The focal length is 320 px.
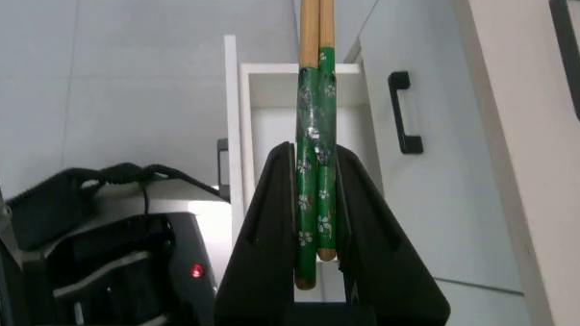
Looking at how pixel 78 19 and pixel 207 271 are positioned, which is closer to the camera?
pixel 207 271

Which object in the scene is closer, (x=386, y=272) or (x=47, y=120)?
(x=386, y=272)

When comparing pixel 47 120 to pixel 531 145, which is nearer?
pixel 531 145

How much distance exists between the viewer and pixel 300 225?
94 mm

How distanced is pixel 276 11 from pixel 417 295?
4.070ft

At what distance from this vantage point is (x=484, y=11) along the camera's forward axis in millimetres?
265

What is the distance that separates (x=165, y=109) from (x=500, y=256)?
39.25 inches

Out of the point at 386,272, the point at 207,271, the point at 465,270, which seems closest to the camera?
the point at 386,272

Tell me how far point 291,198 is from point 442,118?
10.92 inches

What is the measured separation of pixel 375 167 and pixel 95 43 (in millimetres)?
1027

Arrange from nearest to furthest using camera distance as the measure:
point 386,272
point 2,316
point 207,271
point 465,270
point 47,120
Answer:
1. point 386,272
2. point 2,316
3. point 465,270
4. point 207,271
5. point 47,120

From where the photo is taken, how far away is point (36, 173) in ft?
3.090

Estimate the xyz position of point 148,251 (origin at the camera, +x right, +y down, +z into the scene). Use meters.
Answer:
(-0.337, 0.211, 0.742)

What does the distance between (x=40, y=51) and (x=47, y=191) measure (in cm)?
66.1

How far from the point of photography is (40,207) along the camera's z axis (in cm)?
65.7

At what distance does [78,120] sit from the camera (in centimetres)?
99.3

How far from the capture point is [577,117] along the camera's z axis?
24.8 centimetres

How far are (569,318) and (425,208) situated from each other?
15.9 centimetres

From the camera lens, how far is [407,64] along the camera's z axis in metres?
0.380

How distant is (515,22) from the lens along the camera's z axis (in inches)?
10.54

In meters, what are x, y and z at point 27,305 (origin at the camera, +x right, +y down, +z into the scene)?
(-0.224, 0.121, 0.264)

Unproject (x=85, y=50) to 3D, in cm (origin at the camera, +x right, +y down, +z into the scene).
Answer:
(-69.7, -38.3, 105.6)

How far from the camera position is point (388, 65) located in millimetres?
427
